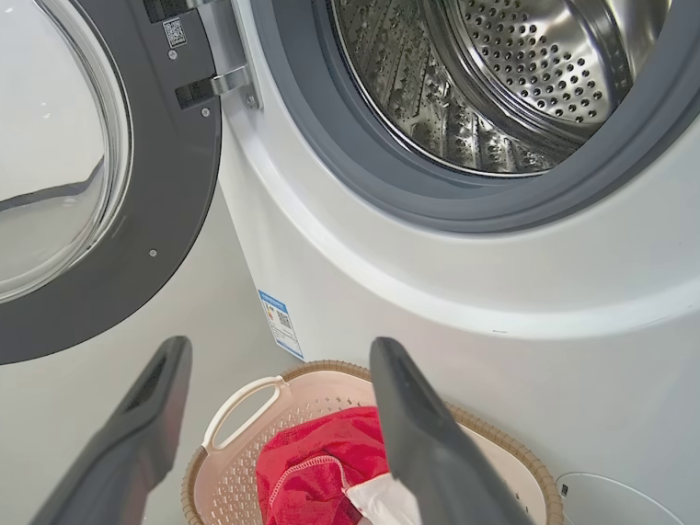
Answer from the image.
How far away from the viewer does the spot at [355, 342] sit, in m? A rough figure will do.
0.50
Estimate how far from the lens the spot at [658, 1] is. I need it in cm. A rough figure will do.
46
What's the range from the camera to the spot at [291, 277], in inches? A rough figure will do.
20
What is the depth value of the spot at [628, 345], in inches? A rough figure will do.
11
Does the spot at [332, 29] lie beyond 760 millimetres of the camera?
no
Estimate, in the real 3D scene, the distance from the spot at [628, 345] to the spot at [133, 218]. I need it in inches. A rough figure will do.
16
